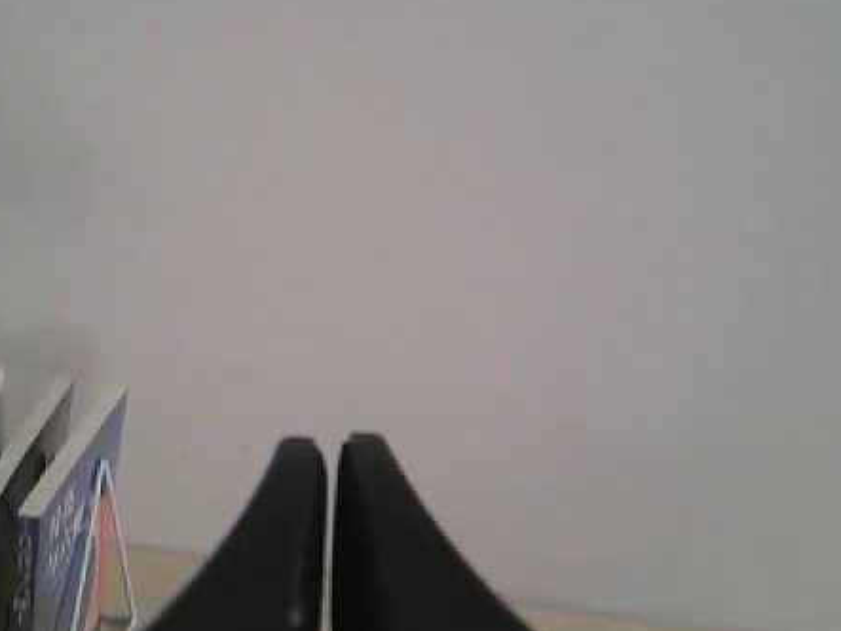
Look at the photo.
Fingertips to the blue book @ [61, 584]: how far? In inches, please. 16.5in
